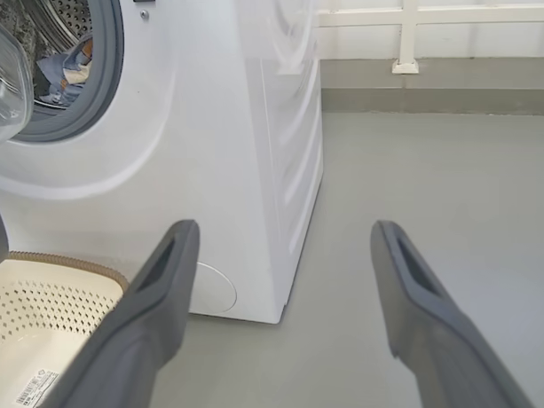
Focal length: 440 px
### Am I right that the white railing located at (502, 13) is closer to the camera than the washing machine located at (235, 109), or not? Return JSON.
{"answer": false}

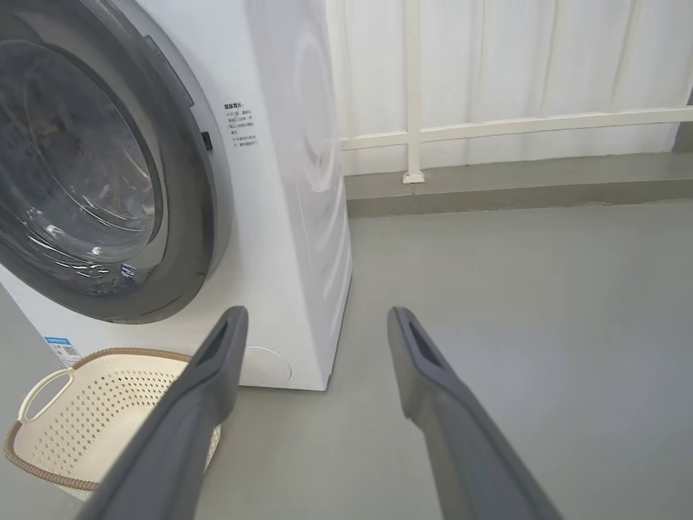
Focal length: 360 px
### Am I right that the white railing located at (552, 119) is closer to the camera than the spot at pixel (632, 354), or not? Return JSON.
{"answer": false}

